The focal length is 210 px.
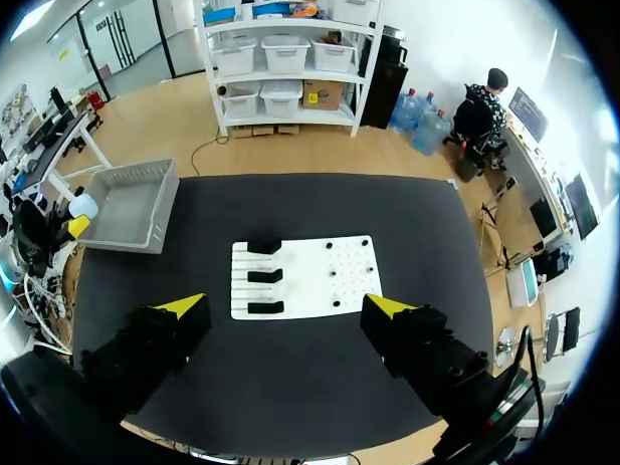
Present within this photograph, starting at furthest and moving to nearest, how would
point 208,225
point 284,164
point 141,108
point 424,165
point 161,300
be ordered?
point 141,108 → point 424,165 → point 284,164 → point 208,225 → point 161,300

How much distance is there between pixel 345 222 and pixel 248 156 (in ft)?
4.349

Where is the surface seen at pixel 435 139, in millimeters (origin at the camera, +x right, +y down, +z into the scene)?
(1181, -838, 1577)

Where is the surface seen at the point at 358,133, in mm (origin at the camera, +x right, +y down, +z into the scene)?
(459, -908, 1775)

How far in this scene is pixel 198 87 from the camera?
2045 mm

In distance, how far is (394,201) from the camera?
519 mm

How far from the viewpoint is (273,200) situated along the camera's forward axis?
486 millimetres

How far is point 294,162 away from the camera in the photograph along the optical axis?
1.544 meters

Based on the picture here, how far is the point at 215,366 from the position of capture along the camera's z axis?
12.46 inches

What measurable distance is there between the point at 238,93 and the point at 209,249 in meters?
1.450

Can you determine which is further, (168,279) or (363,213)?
(363,213)

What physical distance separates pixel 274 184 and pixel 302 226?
13.3 cm

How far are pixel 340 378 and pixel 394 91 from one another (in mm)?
1939

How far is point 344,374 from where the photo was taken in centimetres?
33.6

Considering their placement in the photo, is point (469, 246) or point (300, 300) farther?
point (469, 246)

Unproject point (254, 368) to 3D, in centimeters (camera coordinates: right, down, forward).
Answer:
(-9.6, 25.4, 32.7)

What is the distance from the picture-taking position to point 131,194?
0.453 meters

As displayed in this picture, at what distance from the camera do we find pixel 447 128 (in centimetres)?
143.9

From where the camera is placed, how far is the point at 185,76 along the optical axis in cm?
224.9

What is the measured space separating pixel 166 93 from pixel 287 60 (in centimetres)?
228.5

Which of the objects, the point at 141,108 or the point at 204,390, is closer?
the point at 204,390

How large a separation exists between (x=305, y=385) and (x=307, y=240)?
29.4 centimetres

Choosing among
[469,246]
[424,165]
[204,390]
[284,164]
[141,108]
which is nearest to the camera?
[204,390]
